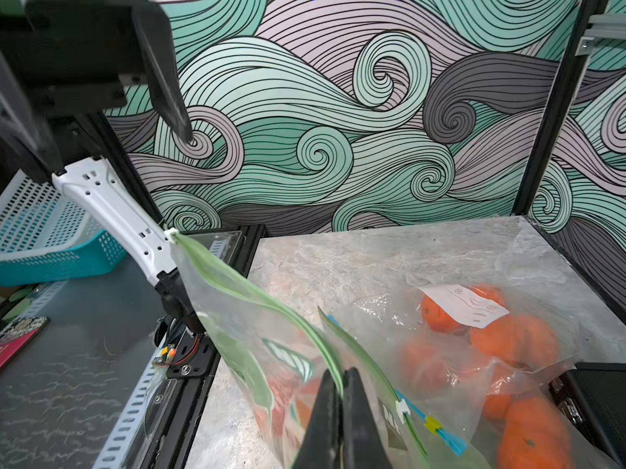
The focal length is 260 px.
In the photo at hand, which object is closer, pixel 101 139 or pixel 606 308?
pixel 606 308

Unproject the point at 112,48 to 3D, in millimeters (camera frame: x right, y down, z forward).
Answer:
(-125, -110, 178)

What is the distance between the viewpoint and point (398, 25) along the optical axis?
19.91 inches

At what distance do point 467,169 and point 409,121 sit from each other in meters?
0.206

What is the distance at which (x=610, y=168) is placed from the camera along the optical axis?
1.467 ft

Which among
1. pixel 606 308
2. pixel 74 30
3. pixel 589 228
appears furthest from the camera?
pixel 589 228

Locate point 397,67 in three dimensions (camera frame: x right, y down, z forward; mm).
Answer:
(183, -335, 546)

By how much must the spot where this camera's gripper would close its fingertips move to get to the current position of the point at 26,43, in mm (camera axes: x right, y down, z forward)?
(-165, -147, 64)

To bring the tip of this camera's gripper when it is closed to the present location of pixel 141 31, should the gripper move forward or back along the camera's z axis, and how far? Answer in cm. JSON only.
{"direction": "forward", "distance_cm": 8.1}

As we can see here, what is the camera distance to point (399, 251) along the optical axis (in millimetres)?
626

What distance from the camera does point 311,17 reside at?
51.4 cm

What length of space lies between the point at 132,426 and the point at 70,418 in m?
0.110

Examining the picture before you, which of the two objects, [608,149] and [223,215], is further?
[223,215]

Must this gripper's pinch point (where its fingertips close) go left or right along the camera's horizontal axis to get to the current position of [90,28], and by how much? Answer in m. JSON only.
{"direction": "left", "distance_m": 0.140}

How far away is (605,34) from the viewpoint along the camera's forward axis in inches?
16.54

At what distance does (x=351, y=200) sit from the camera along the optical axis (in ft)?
2.407

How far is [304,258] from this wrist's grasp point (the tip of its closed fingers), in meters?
0.555

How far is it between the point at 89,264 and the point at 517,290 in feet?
3.132

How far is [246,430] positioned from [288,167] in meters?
0.523

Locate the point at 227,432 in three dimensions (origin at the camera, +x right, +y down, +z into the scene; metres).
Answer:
(-0.121, 0.267, 0.397)

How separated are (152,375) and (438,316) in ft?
1.597

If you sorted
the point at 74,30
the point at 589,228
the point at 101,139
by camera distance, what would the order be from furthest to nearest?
the point at 101,139 > the point at 589,228 > the point at 74,30

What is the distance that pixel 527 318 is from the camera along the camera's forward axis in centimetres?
37.3

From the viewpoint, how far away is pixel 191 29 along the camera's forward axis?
545mm

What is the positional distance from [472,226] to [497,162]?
0.168 metres

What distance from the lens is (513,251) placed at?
0.580m
